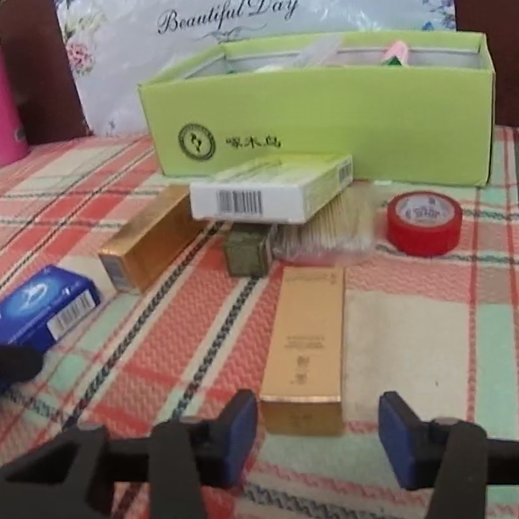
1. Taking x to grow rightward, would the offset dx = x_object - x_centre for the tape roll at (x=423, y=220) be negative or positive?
positive
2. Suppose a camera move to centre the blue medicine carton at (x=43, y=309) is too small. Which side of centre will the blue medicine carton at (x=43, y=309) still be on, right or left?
left
